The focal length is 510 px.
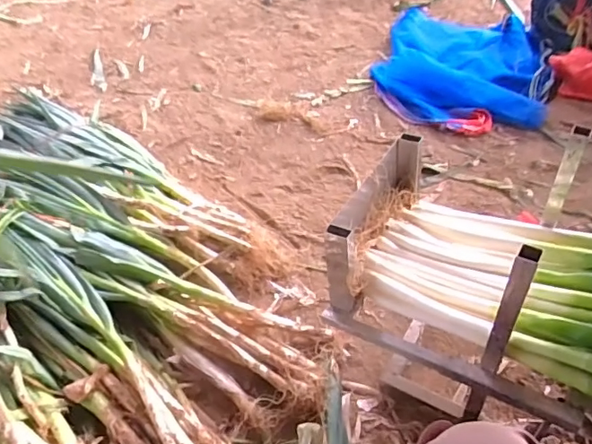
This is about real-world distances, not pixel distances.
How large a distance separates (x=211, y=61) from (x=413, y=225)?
3.661ft

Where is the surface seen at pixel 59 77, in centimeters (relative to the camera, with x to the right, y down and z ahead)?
(-78.8, -47.9, 174.4)

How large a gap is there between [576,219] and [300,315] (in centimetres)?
60.6

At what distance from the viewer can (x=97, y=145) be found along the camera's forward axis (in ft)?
3.988

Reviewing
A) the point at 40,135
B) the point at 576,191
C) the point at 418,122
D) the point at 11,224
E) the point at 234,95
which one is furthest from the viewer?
the point at 234,95

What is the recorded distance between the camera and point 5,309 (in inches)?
34.70

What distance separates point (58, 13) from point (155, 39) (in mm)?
493

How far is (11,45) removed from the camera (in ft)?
6.267

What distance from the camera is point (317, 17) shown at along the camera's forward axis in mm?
1853

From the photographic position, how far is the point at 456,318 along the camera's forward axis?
0.712 m

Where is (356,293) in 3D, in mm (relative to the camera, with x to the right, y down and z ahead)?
(91, 109, 765)

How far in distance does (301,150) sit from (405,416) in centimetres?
74.8

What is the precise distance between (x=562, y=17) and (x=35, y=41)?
5.756 ft

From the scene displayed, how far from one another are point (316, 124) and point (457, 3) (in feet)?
2.591

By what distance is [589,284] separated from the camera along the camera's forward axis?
67.6cm

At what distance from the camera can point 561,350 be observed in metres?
0.630

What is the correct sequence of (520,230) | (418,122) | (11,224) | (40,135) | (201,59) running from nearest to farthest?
(520,230) → (11,224) → (40,135) → (418,122) → (201,59)

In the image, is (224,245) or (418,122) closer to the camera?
(224,245)

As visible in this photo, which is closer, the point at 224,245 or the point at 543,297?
the point at 543,297

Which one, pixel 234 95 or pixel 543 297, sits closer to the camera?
pixel 543 297

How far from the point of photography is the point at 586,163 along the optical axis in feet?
3.775

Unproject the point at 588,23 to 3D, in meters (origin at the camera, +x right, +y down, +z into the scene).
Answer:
(0.775, -0.522, 1.376)

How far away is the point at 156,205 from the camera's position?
1105 mm
